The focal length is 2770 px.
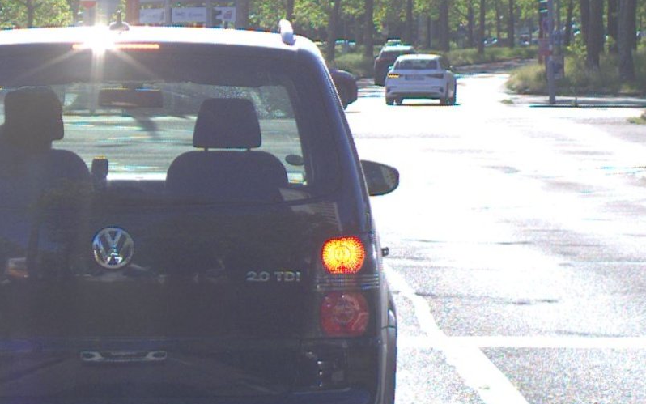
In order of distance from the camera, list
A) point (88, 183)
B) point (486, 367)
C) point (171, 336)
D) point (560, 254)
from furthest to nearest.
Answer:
point (560, 254) > point (486, 367) > point (88, 183) > point (171, 336)

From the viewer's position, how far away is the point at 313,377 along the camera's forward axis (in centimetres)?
803

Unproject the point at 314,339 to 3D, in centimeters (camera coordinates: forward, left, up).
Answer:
(801, 3, -39)

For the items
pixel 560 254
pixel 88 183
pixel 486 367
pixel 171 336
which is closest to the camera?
pixel 171 336

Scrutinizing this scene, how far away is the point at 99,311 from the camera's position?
8000 millimetres

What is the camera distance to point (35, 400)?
801 centimetres

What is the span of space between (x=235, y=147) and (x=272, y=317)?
1.65 ft

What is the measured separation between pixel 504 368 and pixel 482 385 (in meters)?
0.70

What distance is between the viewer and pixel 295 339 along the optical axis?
316 inches

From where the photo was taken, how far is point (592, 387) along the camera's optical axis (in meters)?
13.2

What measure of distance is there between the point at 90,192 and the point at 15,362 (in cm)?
179

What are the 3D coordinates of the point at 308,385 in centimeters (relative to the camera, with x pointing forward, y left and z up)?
(802, 4, -52)

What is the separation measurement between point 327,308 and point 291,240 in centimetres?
22

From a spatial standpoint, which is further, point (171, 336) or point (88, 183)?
point (88, 183)

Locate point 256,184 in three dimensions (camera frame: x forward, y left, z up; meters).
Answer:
(8.00, 0.19, 0.05)

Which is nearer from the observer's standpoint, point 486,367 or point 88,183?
point 88,183

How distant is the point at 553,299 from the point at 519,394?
5380mm

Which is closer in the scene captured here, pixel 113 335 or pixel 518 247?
pixel 113 335

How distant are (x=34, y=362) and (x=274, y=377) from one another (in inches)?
27.4

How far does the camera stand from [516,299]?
59.4ft

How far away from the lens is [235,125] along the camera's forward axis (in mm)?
8148

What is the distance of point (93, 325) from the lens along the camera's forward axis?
317 inches

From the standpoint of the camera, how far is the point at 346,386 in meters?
8.01
